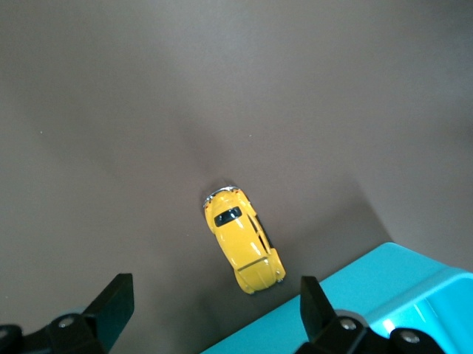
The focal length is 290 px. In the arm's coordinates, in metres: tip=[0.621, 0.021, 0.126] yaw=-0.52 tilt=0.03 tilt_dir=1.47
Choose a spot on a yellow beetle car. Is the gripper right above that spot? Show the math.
Yellow beetle car: at (232, 219)
Going straight down, the gripper lands at: (226, 233)
Error right in the image ≈ 0.006 m
Error up in the image ≈ 0.012 m
Image right, in the arm's axes = (cos(yaw), sin(yaw)) = (cos(-0.52), sin(-0.52)) = (0.868, -0.497)
Image up, in the arm's axes = (-sin(yaw), cos(yaw)) = (0.497, 0.868)
Move = error right × image right + error up × image up = 0.006 × (0.868, -0.497) + 0.012 × (0.497, 0.868) = (0.011, 0.007) m
Goal = tip + move = (0.621, 0.021) + (0.011, 0.007) = (0.632, 0.028) m
Length of the move = √(0.011² + 0.007²) = 0.013 m
Lined up (within 0.02 m)? 0.013 < 0.02, so yes
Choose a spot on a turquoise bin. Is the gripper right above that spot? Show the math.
Turquoise bin: at (395, 287)
Going straight down, the gripper lands at: (226, 233)
Error right in the image ≈ 0.131 m
Error up in the image ≈ -0.031 m
Image right, in the arm's axes = (cos(yaw), sin(yaw)) = (cos(-0.52), sin(-0.52)) = (0.868, -0.497)
Image up, in the arm's axes = (-sin(yaw), cos(yaw)) = (0.497, 0.868)
Move = error right × image right + error up × image up = 0.131 × (0.868, -0.497) + (-0.031) × (0.497, 0.868) = (0.098, -0.092) m
Goal = tip + move = (0.621, 0.021) + (0.098, -0.092) = (0.719, -0.071) m
Length of the move = √(0.098² + (-0.092)²) = 0.134 m
Lined up (within 0.02 m)? 0.134 ≥ 0.02, so no
